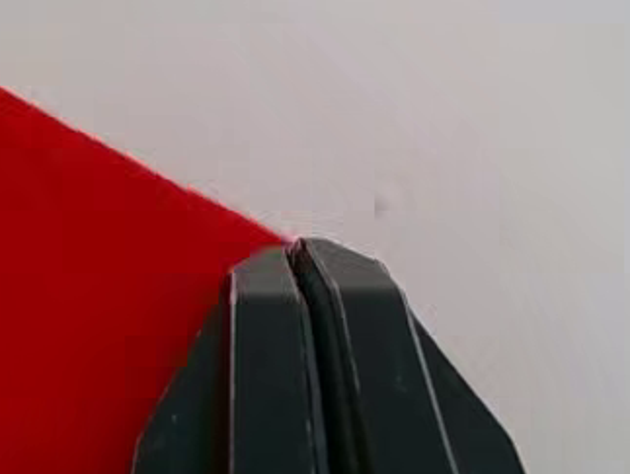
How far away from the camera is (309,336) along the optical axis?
0.07 meters

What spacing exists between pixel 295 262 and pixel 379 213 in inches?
1.39

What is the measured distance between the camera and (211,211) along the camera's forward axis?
109 mm

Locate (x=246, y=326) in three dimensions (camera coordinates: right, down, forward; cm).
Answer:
(-0.6, 0.8, 6.8)

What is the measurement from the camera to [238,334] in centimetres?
6.7

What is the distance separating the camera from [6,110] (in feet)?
0.36

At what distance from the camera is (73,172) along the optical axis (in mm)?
105

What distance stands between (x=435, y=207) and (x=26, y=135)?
0.207 ft

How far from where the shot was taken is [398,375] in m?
0.06

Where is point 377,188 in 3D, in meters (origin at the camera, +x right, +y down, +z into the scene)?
(0.010, -0.008, 0.121)

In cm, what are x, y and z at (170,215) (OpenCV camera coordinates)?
(-2.0, -0.3, 10.5)

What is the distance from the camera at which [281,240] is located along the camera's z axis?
11.0 cm

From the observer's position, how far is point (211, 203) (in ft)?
0.36

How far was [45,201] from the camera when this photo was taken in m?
0.10
